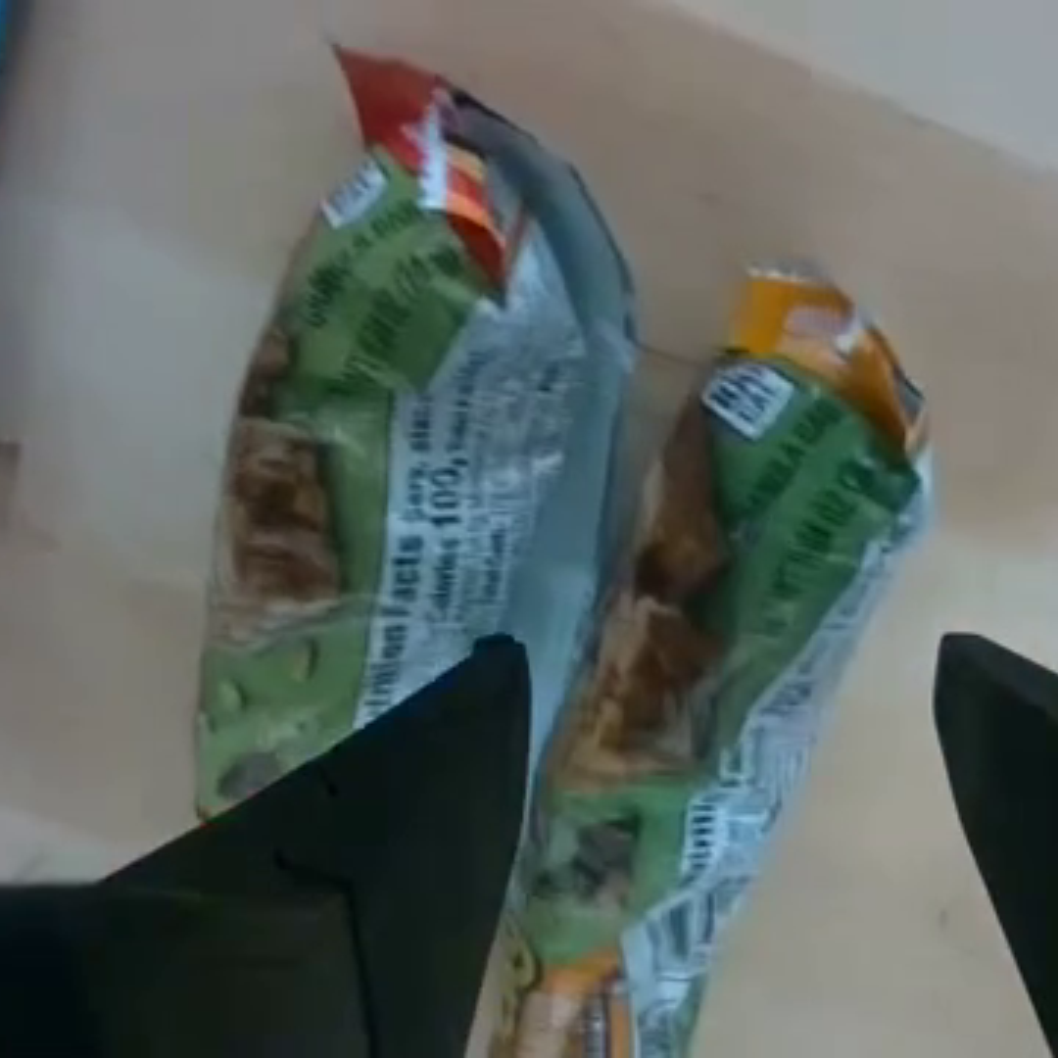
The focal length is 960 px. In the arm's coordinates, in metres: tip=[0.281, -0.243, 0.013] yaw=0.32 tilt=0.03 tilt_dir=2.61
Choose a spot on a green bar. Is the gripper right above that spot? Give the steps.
Green bar: pixel (742, 615)
Spot straight below the gripper: (756, 684)
Error right in the image ≈ -0.003 m
Error up in the image ≈ 0.011 m
Image right, in the arm's axes = (cos(yaw), sin(yaw)) = (cos(0.32), sin(0.32)) = (0.949, 0.315)
Image up, in the arm's axes = (-sin(yaw), cos(yaw)) = (-0.315, 0.949)
Move = error right × image right + error up × image up = -0.003 × (0.949, 0.315) + 0.011 × (-0.315, 0.949) = (-0.006, 0.009) m
Goal = tip + move = (0.281, -0.243) + (-0.006, 0.009) = (0.275, -0.234) m
Distance to move = √((-0.006)² + 0.009²) = 0.011 m
Lined up (within 0.02 m)? 0.011 < 0.02, so yes
